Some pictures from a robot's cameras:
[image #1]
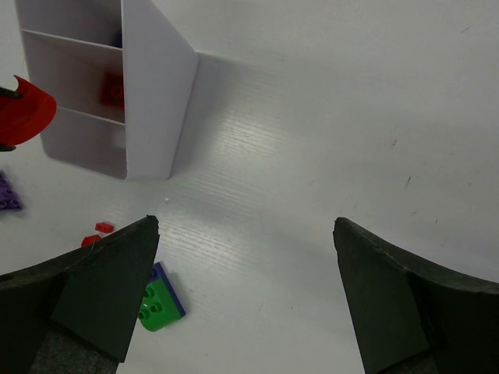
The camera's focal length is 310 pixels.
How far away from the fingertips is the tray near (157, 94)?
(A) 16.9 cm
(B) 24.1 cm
A

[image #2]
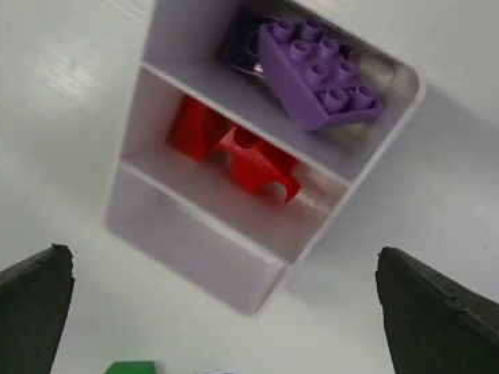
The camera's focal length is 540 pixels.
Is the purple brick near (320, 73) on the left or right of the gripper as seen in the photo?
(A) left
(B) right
B

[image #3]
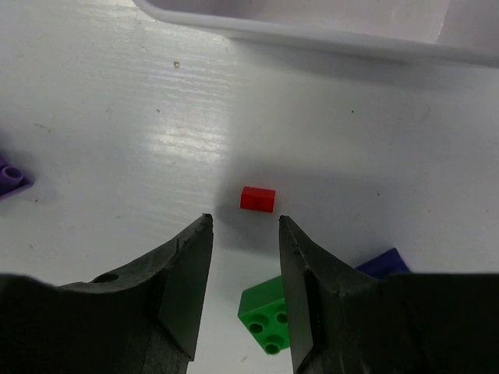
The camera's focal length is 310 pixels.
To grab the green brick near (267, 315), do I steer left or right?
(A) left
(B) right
B

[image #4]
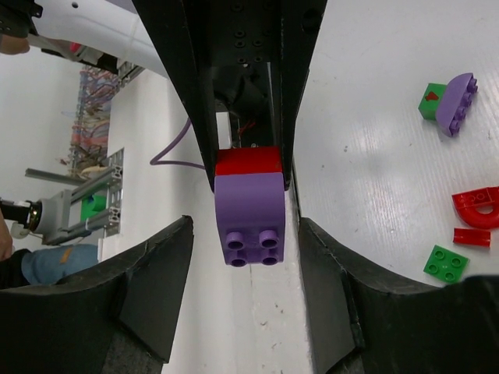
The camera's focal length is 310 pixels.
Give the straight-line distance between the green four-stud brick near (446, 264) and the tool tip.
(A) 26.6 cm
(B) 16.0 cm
A

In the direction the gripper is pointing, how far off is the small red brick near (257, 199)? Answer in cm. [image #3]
0.8 cm

